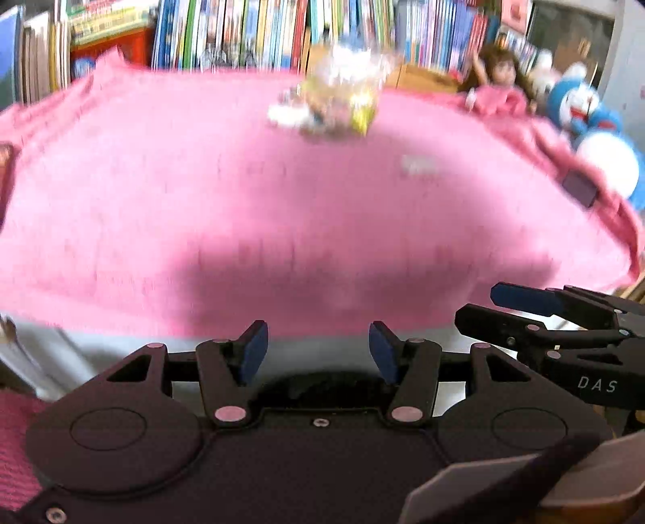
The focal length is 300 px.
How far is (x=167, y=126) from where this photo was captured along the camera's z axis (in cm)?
31.1

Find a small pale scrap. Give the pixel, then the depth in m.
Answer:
(419, 164), 0.321 m

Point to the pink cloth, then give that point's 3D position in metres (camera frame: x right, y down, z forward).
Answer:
(281, 210), at (-0.028, -0.032, 0.215)

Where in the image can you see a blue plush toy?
[584, 117]

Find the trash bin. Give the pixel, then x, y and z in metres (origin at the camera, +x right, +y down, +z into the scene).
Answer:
[322, 384], at (0.002, 0.175, 0.383)

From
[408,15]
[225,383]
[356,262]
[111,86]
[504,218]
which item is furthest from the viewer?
[408,15]

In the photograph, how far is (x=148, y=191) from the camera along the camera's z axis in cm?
21.1

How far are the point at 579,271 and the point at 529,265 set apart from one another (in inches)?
4.08

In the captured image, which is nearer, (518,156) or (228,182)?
(228,182)

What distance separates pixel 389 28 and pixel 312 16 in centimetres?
20.4

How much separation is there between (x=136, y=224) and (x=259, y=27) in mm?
634

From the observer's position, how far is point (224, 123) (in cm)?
32.9

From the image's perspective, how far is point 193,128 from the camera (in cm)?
30.9

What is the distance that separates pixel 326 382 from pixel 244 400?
0.350 meters

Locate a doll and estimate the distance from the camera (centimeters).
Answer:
(500,81), 55.3 centimeters

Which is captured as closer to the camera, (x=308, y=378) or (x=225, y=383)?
(x=225, y=383)

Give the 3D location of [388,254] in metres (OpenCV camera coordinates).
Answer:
(0.046, -0.001, 0.201)

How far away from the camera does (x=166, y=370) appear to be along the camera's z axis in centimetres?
7.6

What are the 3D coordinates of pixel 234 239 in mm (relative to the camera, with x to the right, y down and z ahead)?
(-55, -10, 185)

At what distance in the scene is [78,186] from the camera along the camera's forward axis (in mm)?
204

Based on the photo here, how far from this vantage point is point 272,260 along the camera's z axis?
0.185 meters

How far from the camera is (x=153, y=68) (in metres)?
0.516
